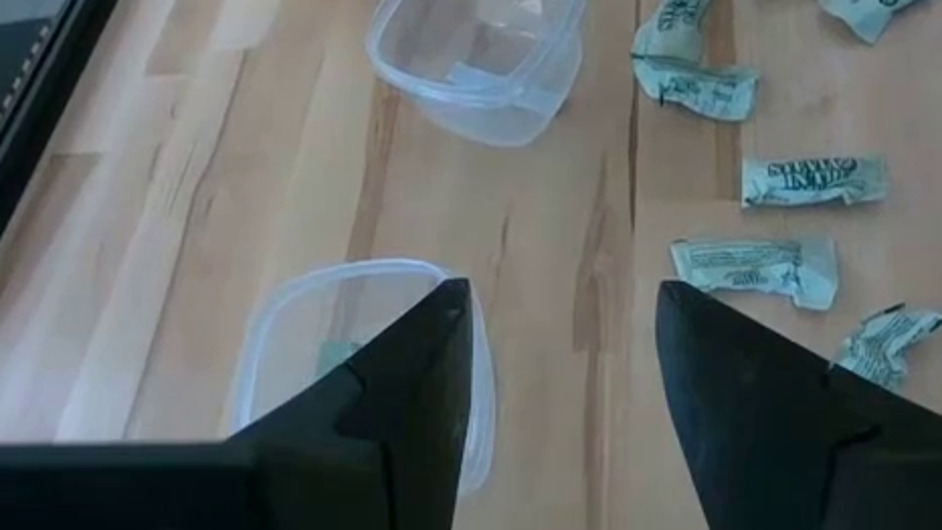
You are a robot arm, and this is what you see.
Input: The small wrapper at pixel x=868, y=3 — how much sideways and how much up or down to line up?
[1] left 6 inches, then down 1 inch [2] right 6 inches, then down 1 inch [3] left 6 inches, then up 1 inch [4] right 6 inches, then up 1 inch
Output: [4]
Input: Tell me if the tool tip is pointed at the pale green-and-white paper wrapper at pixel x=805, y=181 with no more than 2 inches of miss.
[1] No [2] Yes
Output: [1]
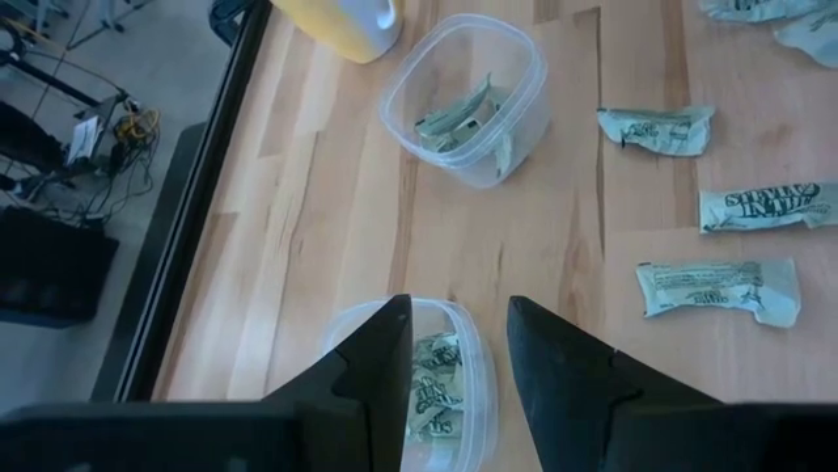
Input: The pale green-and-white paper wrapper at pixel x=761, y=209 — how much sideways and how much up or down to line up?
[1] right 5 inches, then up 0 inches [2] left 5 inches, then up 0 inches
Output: [1]
